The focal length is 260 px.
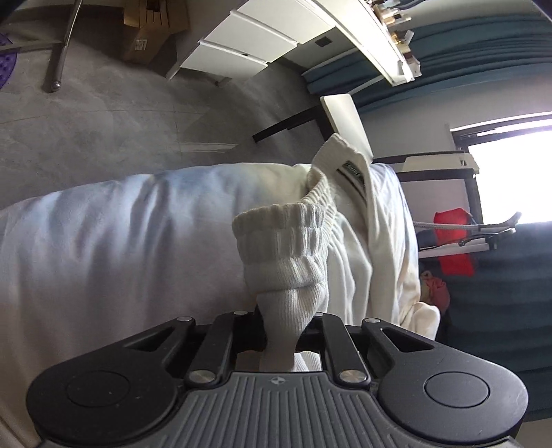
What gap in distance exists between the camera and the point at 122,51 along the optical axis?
68.4 centimetres

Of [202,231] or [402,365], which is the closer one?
[402,365]

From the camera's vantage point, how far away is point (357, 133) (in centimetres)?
116.0

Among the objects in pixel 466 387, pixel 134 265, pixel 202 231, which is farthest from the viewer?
pixel 202 231

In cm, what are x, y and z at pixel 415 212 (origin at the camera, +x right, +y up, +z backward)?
(97.7, 19.8, -166.2)

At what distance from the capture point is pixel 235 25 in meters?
0.637

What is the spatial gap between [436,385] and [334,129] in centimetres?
107.9

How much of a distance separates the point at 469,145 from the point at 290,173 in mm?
1836

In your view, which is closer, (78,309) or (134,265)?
(78,309)

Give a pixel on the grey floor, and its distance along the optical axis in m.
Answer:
(103,120), 0.676 m

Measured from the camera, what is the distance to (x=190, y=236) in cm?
20.0

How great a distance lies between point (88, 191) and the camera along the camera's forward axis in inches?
6.55

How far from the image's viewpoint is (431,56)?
1178mm

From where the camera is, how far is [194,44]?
0.699 metres

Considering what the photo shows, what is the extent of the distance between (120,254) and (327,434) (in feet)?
0.558

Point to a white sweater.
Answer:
(282,247)

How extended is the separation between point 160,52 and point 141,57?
4.95 inches

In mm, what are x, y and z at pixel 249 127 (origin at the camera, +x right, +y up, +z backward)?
(-148, 573, -1220)

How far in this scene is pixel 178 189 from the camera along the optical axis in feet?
0.722
